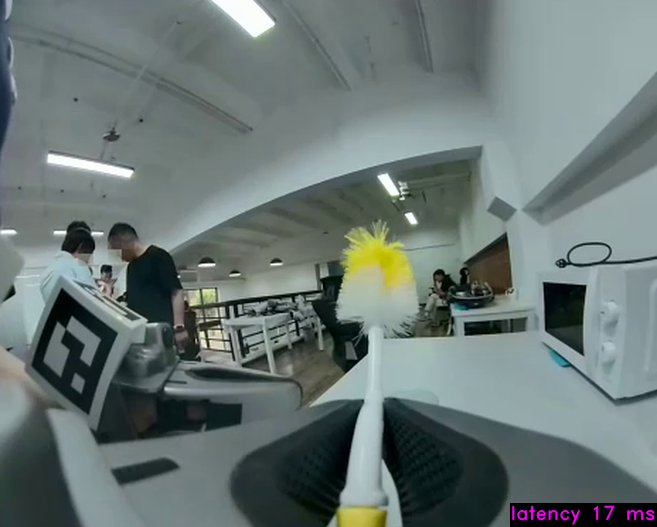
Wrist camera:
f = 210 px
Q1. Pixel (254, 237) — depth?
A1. Along the camera's viewing axis, pixel (254, 237) is 5.49 meters out.

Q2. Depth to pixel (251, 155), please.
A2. Relative to the camera, pixel (251, 155) sits at a depth of 2.92 meters.

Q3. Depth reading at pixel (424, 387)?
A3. The range from the camera to pixel (424, 387) is 0.43 meters.

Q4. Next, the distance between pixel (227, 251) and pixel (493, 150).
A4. Measured point to point, pixel (227, 251) and pixel (493, 150) are 6.07 meters apart.

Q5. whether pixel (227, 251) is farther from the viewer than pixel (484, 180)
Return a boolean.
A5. true

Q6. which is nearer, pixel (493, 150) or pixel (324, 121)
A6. Of pixel (493, 150) and pixel (324, 121), the one in front from the camera's view is pixel (493, 150).

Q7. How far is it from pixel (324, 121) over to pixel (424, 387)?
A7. The distance of pixel (324, 121) from pixel (424, 387) is about 2.75 meters.

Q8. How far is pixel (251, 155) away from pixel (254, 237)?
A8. The Euclidean distance from pixel (251, 155) to pixel (254, 237) measures 2.82 meters.

